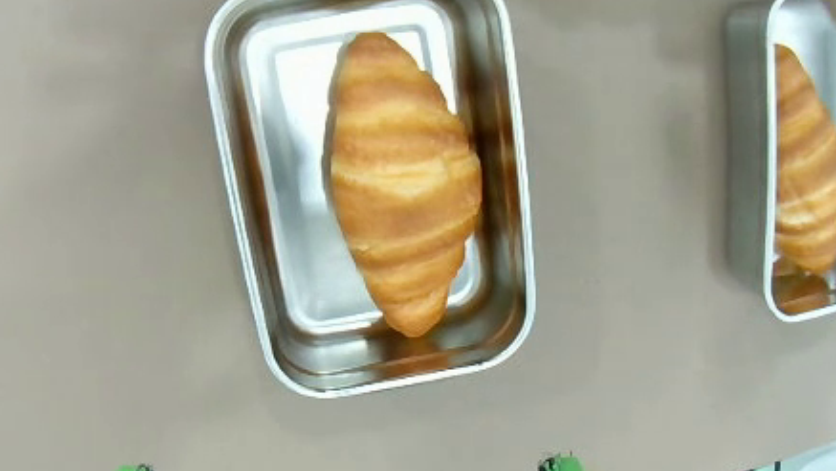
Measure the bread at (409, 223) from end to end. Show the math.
Actual size ≈ 14.2 cm
Edge pixels: (391, 38), (421, 333)
Size in the image = √((421 - 391)² + (333 - 38)²) = 297 px
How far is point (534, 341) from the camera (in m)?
0.379
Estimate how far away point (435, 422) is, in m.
0.392
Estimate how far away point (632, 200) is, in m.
0.355
